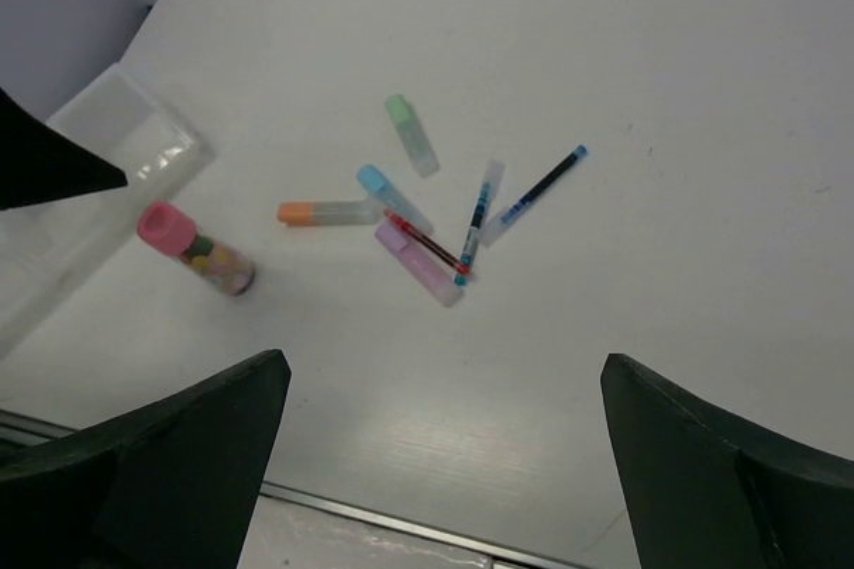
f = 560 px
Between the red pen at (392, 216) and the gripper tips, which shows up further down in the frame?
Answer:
The gripper tips
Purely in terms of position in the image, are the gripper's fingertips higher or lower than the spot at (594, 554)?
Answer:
Higher
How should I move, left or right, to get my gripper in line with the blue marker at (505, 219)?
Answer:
Right
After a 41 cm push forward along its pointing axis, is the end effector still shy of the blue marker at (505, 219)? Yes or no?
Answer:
No
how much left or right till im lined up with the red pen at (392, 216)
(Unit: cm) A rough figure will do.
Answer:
7 cm left
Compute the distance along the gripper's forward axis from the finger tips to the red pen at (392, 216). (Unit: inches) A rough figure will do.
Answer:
About 13 in
